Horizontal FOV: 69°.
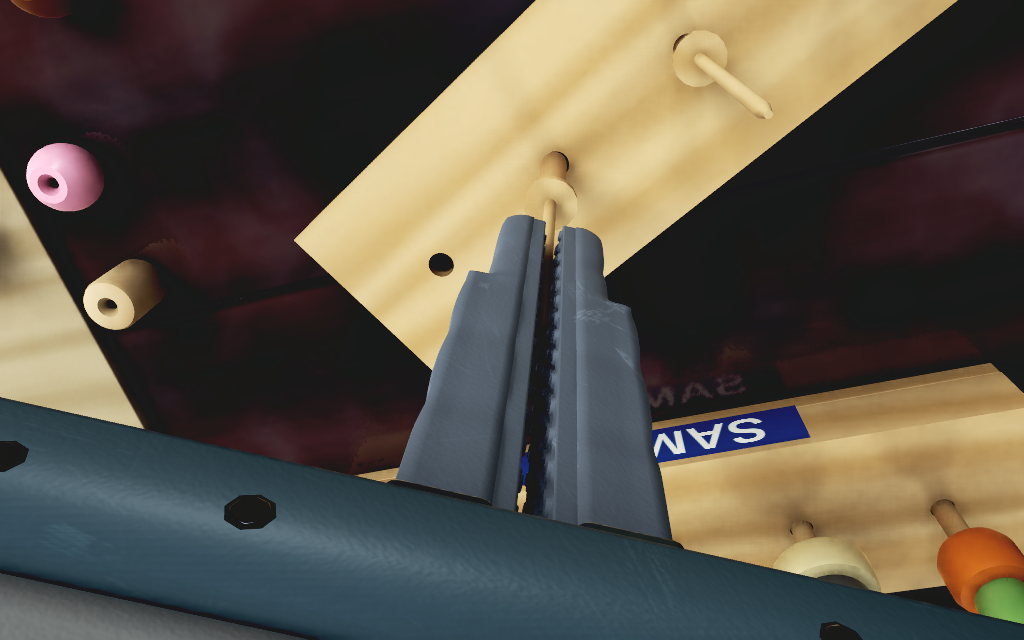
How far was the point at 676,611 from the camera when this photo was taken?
72mm

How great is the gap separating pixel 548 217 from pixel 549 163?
5.7 cm

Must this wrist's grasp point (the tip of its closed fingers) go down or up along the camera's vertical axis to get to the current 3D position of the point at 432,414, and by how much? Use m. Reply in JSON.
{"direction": "down", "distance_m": 0.030}

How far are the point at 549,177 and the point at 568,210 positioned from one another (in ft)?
0.041

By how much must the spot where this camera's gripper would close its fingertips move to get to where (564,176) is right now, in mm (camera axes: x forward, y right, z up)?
(67, 10, 36)

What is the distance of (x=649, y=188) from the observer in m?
0.301

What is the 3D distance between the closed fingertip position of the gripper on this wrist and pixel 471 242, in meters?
0.113

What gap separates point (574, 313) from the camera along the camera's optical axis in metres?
0.153

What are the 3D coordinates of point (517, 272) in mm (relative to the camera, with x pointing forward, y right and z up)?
(164, 1, 10)

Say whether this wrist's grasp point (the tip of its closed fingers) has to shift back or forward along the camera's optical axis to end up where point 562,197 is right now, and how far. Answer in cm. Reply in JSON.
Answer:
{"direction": "forward", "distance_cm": 4.2}

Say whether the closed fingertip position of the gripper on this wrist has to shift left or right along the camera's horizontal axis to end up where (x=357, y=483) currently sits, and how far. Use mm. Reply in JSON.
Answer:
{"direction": "left", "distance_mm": 25}

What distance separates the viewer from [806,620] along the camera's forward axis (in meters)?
0.074

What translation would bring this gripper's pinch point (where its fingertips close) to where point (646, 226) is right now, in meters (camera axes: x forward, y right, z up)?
(0.101, 0.046, 0.022)

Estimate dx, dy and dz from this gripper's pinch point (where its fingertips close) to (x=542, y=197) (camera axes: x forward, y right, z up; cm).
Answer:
(4.3, 0.1, 2.5)

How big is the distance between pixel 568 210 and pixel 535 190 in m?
0.013

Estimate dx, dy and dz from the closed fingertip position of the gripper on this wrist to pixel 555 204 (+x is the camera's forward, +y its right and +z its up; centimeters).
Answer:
(4.1, 0.5, 2.2)

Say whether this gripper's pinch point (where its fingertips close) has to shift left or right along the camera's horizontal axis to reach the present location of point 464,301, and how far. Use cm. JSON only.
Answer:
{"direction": "left", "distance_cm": 1.8}

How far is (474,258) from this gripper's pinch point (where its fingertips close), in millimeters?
115

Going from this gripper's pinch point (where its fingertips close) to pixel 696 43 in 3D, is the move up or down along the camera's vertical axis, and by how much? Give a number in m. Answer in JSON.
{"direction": "up", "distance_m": 0.076}

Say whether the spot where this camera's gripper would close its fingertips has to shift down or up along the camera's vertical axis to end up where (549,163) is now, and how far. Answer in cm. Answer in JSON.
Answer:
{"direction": "up", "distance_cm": 4.3}
